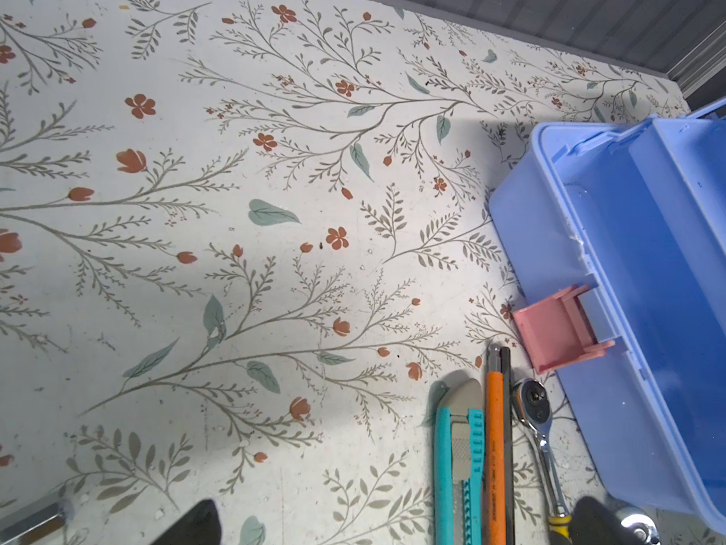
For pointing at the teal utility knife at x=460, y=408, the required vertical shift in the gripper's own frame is down.
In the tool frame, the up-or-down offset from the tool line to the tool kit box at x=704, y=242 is 1.7 cm up.
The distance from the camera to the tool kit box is 25.1 cm.
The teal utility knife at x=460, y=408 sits 14.0 cm from the gripper's fingertips.
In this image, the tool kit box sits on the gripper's right.
